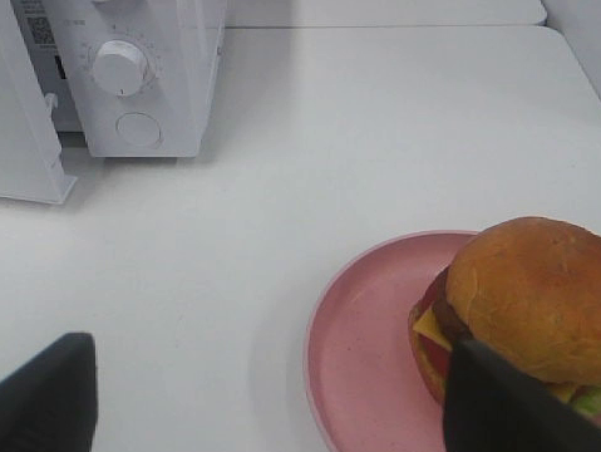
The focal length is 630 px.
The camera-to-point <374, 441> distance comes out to 36 cm.
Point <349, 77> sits 63 cm from the camera.
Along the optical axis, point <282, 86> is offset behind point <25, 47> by 17 cm.
